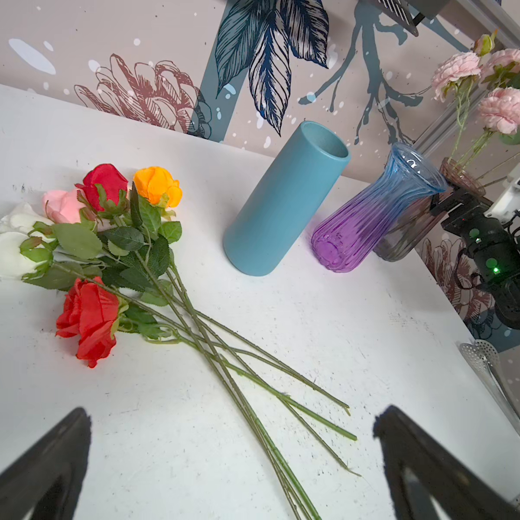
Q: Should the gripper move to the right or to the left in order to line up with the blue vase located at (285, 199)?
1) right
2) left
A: 1
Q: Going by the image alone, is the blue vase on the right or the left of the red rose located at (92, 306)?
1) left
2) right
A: 2
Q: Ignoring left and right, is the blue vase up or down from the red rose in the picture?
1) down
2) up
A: 2
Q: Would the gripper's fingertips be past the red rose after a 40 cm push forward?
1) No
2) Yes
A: 2
